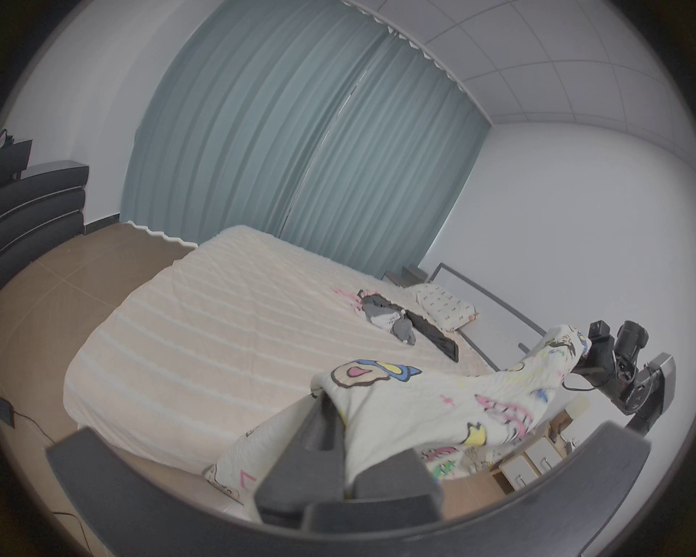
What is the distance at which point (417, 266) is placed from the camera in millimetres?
2309

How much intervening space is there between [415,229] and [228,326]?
81.91 inches

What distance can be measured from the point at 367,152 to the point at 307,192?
2.233ft

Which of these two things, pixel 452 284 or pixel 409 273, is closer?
pixel 452 284

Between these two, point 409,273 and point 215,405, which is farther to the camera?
point 409,273

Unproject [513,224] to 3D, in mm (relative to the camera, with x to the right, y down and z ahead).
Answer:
(1521, -488, 1321)

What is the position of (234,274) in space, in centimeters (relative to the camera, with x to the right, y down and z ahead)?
(-47.2, -1.5, 72.1)

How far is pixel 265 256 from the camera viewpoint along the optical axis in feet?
3.38

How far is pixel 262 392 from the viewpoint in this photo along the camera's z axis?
0.35m

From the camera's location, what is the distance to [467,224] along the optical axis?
181.2 cm

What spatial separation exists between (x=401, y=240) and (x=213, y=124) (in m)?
2.17

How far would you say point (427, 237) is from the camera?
2.17 m

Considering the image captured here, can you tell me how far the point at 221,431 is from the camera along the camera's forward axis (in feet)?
0.78

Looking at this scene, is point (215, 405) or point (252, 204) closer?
point (215, 405)

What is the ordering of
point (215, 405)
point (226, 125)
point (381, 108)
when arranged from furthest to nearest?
point (381, 108) → point (226, 125) → point (215, 405)

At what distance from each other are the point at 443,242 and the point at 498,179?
96.1 centimetres

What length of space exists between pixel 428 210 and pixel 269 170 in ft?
5.64

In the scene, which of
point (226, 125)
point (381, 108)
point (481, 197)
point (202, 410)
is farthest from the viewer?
point (481, 197)

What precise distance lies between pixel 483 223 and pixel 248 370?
7.210 ft

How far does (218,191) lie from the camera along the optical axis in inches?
52.23

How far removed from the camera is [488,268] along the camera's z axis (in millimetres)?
1466

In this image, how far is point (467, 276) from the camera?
1658 mm

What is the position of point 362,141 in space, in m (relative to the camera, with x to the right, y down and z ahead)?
(0.141, -1.249, 1.483)
